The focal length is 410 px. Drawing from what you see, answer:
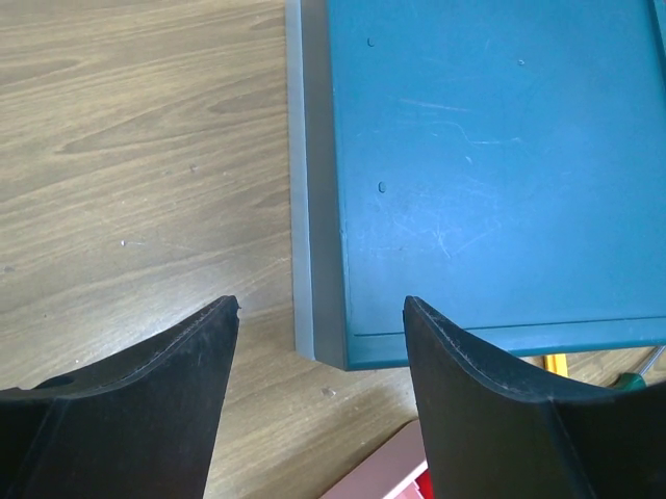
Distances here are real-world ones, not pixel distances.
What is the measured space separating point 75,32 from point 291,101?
18.6 centimetres

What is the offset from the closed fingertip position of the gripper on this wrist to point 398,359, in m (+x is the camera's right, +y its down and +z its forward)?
(0.034, 0.028, 0.032)

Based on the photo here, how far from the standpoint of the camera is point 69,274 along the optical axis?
0.992ft

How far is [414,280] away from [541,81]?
0.144 metres

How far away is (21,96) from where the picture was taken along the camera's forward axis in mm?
318

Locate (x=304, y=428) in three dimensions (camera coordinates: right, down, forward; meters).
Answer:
(-0.025, 0.138, 0.321)

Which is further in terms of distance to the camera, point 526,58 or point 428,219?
point 526,58

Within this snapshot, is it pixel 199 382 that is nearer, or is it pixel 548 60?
pixel 199 382

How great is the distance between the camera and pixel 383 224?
194 millimetres

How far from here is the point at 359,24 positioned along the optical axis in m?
0.212

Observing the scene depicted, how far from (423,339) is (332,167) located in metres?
0.109

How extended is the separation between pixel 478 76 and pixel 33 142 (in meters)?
0.326

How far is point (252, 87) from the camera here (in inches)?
14.31

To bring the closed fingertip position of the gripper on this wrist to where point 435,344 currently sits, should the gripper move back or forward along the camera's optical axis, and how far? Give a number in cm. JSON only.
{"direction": "back", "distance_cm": 4.3}

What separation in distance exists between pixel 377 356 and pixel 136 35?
1.131ft

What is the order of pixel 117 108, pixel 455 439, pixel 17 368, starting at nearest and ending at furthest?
pixel 455 439 → pixel 17 368 → pixel 117 108

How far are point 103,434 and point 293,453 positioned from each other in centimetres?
28.2

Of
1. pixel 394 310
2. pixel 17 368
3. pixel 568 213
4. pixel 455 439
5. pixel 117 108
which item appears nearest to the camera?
pixel 455 439

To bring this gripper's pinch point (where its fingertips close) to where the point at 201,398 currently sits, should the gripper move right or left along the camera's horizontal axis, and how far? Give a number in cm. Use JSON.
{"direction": "left", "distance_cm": 3.0}

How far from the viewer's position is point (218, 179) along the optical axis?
34.2 centimetres

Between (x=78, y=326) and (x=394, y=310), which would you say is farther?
(x=78, y=326)

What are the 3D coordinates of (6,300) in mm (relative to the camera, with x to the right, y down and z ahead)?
(-237, 34, 290)

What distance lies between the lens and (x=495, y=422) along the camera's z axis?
0.067 metres

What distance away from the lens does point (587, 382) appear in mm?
388

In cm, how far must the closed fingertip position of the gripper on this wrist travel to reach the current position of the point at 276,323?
19.0

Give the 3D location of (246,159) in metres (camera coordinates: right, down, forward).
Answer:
(-0.077, -0.082, 0.350)

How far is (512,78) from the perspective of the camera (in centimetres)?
22.8
